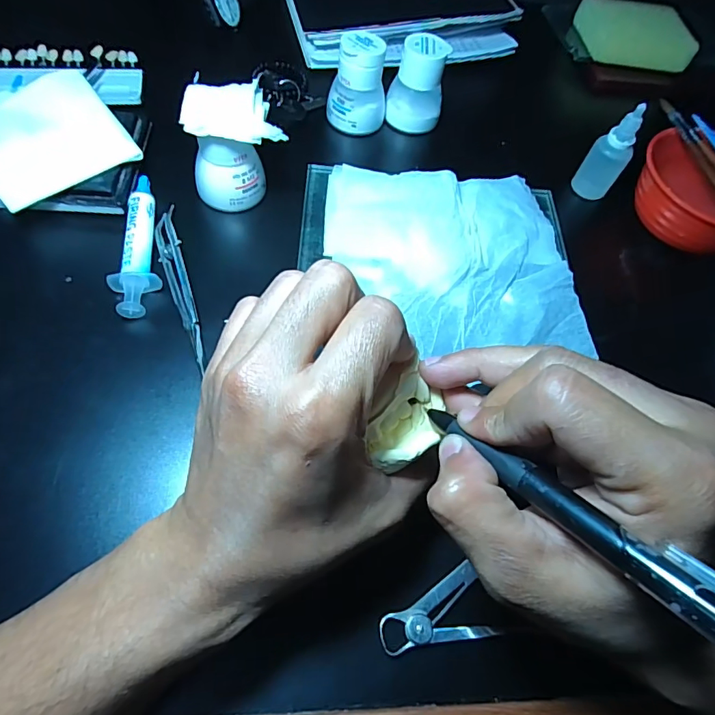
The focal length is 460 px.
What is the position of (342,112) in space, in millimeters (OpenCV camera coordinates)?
(-12, -205, 387)

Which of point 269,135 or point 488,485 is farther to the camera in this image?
point 269,135

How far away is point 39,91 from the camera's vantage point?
0.330 meters

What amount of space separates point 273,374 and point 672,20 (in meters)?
0.594

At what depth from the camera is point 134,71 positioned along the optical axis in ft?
1.275

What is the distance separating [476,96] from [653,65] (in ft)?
0.577

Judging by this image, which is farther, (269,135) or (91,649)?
(269,135)

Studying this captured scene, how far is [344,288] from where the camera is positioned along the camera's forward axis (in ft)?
0.547

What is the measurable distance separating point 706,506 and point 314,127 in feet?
1.275

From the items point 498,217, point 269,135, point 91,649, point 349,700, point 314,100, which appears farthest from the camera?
point 314,100

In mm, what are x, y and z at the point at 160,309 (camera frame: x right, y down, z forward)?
(-129, -31, 302)

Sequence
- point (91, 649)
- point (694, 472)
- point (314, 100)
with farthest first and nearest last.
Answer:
point (314, 100) > point (91, 649) > point (694, 472)

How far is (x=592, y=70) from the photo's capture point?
1.574 feet

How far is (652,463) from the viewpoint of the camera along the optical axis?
12.8cm

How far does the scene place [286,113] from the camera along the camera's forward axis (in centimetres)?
39.4

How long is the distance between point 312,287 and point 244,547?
0.094 metres

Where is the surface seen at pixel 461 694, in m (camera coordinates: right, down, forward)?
(0.049, 0.159, 0.219)

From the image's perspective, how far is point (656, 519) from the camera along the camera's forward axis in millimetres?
130

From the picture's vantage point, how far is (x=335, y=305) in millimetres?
166

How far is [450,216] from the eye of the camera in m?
0.332

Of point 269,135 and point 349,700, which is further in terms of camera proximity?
point 269,135

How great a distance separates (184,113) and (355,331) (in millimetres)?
222

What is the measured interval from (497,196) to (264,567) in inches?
12.14
